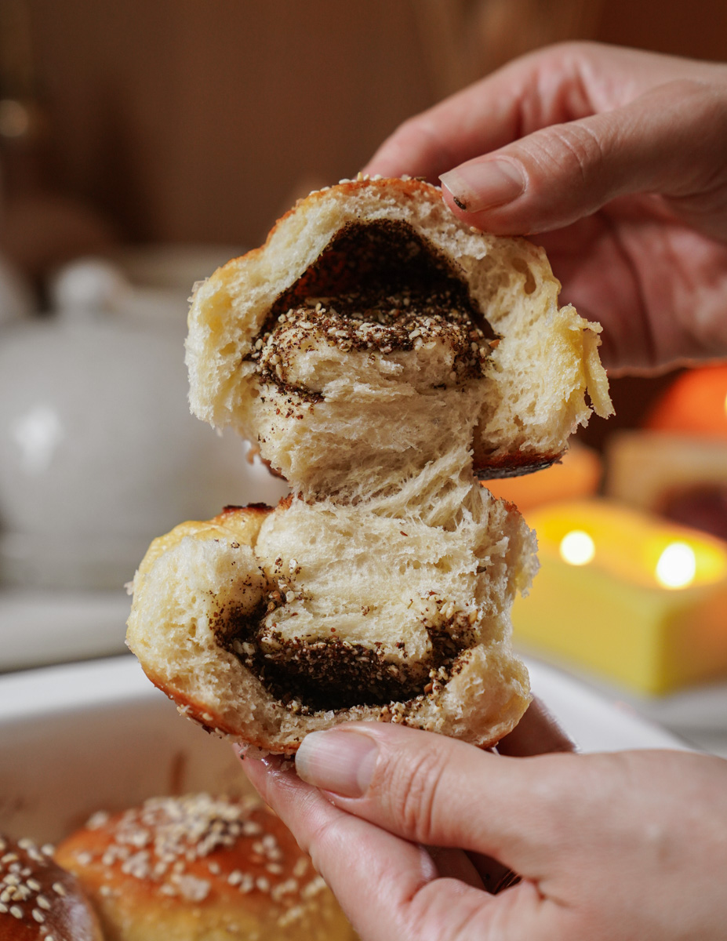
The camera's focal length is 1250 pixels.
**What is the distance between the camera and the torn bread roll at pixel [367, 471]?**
25.8 cm.

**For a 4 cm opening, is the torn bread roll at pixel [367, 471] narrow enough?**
No.

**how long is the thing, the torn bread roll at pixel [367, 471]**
11.5 cm.

